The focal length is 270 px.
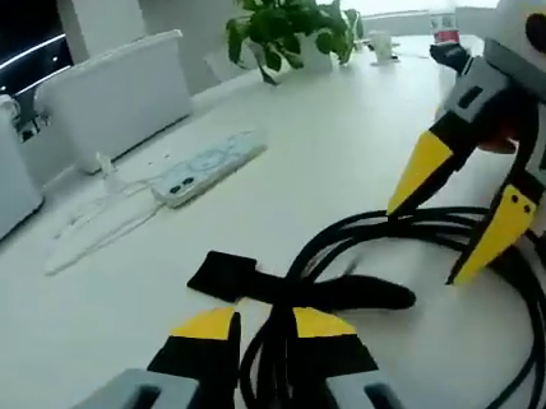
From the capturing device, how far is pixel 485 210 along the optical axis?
14.4 centimetres

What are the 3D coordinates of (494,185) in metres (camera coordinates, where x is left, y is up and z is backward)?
(-0.182, 0.010, -0.165)

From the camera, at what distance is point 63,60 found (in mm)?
3255

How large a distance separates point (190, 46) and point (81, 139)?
11.013ft

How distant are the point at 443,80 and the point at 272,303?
514 mm

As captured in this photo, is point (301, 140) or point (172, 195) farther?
point (301, 140)

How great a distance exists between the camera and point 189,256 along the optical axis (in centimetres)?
20.8

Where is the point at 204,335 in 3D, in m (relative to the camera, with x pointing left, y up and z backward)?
(0.023, -0.046, -0.084)

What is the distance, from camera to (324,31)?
2.022 ft

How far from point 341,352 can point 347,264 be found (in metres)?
0.09

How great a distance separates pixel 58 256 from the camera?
10.23 inches

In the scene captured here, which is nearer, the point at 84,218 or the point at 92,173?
the point at 84,218

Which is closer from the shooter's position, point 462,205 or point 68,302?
point 462,205

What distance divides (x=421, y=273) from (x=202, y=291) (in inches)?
5.50

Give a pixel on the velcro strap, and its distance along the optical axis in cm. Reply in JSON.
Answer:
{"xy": [230, 277], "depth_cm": 17.6}

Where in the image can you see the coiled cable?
(509, 289)

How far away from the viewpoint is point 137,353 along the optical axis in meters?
0.14

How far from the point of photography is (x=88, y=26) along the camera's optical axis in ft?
5.63

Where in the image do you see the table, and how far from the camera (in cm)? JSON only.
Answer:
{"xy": [102, 289], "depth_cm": 19.5}

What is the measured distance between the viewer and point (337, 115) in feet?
1.24
